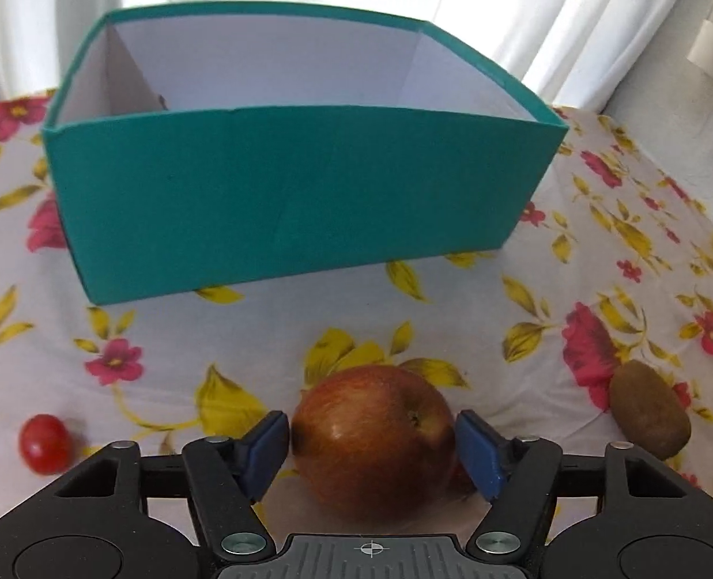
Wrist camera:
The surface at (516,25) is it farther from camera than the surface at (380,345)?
Yes
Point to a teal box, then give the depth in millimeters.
(289,205), 204 mm
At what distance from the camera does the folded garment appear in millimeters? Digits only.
Not in view
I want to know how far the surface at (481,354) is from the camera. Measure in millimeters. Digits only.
242
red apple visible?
Yes
